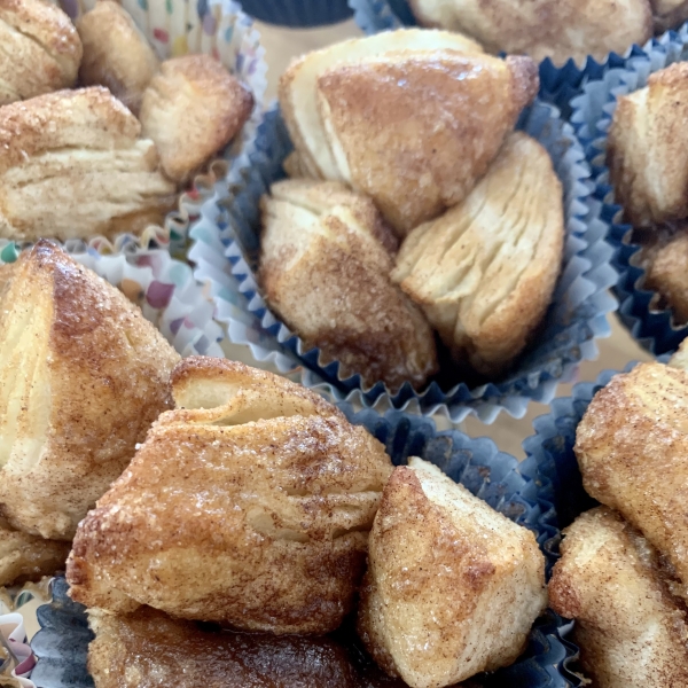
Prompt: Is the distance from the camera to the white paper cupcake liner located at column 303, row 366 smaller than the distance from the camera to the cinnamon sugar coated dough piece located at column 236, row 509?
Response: No.

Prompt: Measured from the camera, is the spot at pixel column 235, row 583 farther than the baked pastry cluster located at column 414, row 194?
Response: No.

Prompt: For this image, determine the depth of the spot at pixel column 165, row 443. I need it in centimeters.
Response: 12.6cm.

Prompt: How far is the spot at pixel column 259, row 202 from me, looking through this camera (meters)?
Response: That's 0.187m.

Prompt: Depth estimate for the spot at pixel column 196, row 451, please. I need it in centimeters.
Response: The camera is 12.6cm from the spot at pixel column 196, row 451.

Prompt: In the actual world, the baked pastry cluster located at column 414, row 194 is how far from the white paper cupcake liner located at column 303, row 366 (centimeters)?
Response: About 3.4cm, straight-line.

